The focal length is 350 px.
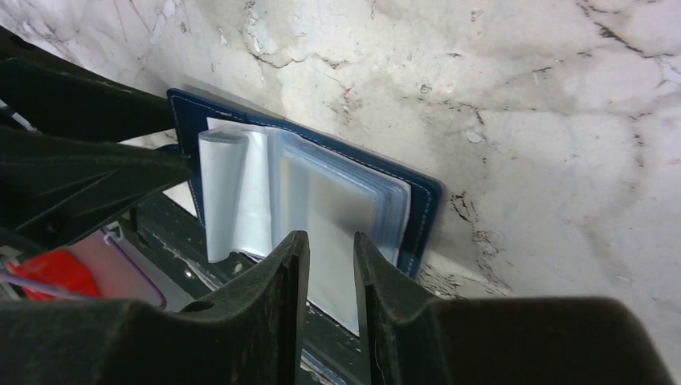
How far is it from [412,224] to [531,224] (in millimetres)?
45

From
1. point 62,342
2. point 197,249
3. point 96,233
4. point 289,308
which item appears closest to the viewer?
point 62,342

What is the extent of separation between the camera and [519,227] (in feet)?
0.404

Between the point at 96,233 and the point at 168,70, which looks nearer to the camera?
the point at 168,70

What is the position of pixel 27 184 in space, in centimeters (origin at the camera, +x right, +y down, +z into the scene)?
(-13.6, -0.4, 14.9)

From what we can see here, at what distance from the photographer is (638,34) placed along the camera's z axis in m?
0.083

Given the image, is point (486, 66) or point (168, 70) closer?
point (486, 66)

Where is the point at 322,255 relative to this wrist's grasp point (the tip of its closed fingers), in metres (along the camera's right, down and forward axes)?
(-0.006, 0.014, 0.037)

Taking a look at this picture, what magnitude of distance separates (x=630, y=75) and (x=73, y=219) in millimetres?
230

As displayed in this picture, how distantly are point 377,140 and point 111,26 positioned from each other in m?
0.200

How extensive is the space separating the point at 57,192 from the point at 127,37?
4.50 inches

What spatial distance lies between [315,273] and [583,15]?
162 mm

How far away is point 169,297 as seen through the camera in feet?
1.354

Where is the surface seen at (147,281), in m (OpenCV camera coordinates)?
(-0.243, 0.109, 0.430)

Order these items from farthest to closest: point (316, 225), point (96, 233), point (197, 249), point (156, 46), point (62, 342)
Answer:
point (96, 233) → point (197, 249) → point (156, 46) → point (316, 225) → point (62, 342)

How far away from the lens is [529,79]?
0.101 m

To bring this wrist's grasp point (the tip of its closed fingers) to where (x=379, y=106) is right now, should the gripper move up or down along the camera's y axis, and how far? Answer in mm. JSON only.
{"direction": "up", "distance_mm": 53}

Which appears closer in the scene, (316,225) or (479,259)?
(479,259)

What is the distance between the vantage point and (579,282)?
0.120 metres

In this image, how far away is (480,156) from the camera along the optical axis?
0.394ft

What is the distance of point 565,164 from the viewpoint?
0.105 metres

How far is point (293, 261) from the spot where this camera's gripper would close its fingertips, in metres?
0.043

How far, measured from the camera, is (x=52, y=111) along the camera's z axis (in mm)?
182

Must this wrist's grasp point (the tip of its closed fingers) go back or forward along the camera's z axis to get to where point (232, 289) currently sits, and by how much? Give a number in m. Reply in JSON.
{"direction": "back", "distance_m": 0.064}

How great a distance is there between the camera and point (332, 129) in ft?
0.501

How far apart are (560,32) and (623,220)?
58 mm

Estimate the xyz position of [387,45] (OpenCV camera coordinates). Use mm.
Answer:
(16, -52, 121)
